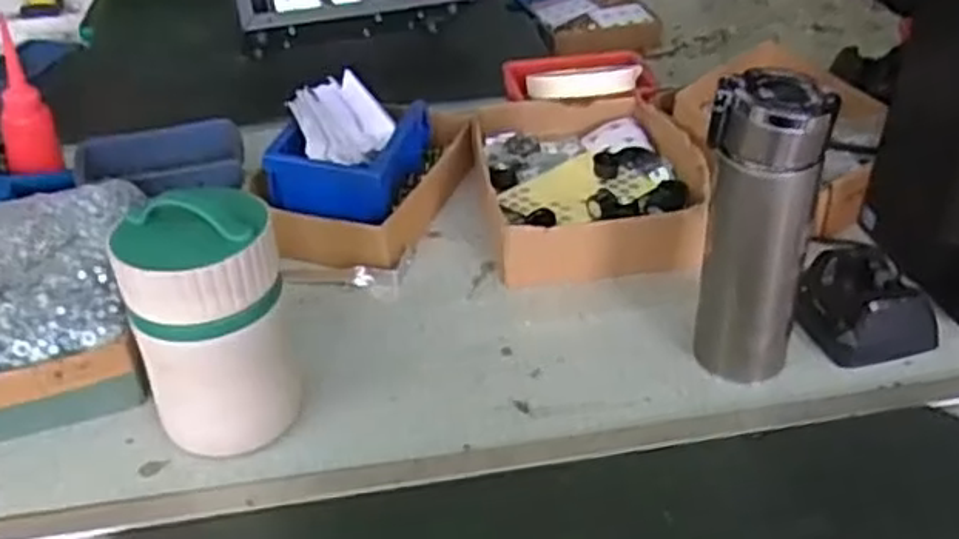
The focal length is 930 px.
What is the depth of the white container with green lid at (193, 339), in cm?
58.4
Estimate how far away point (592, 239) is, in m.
0.822
